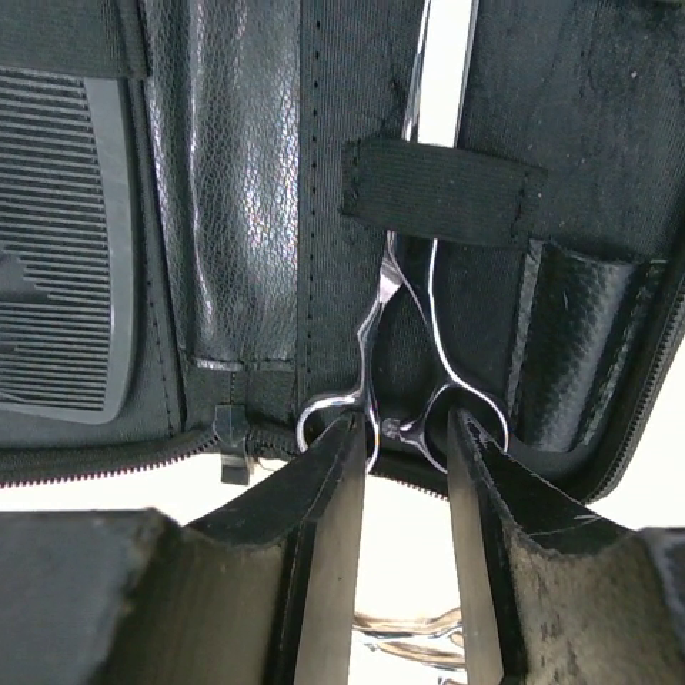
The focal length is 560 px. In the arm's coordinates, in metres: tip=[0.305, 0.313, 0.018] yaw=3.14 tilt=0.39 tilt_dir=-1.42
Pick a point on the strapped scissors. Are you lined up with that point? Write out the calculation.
Strapped scissors: at (435, 127)
Spot straight below the gripper: (407, 407)
Offset right in the image: about 0.007 m
Offset up in the image: about 0.072 m
Image right, in the arm's axes = (cos(yaw), sin(yaw)) = (cos(3.14), sin(3.14)) = (-1.000, 0.002)
Image up, in the arm's axes = (-sin(yaw), cos(yaw)) = (-0.002, -1.000)
Move = offset right * image right + offset up * image up = 0.007 * (-1.000, 0.002) + 0.072 * (-0.002, -1.000) = (-0.007, -0.072) m
Target = tip + move = (0.305, 0.313) + (-0.007, -0.072) = (0.298, 0.241) m
Distance to move = sqrt((-0.007)^2 + (-0.072)^2) = 0.072 m
Lined up (within 0.02 m)? 0.072 >= 0.02, so no
